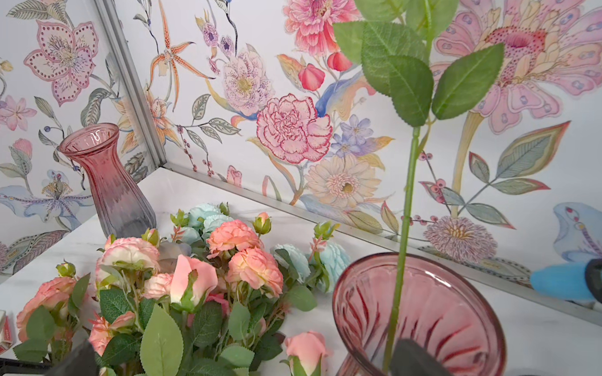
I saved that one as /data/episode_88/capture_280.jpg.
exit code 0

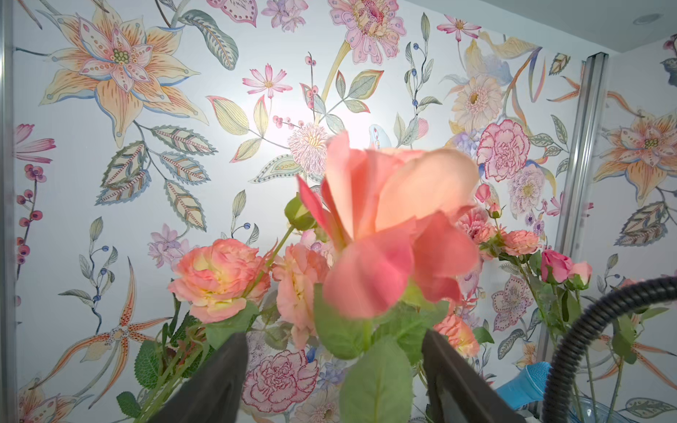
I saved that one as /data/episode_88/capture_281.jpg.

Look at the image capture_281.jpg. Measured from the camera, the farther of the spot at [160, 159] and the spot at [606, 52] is the spot at [606, 52].
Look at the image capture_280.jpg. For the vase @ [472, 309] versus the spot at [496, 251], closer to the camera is the vase @ [472, 309].
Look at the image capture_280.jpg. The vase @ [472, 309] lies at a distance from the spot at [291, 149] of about 16 in.
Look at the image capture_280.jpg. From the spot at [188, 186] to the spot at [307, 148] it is 13 in.
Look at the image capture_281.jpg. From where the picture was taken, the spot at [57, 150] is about 15 in away.
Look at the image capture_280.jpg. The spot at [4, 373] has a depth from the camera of 9 in.
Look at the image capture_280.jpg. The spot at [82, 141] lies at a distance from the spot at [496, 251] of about 27 in.
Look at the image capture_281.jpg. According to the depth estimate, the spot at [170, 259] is 17 in from the camera.
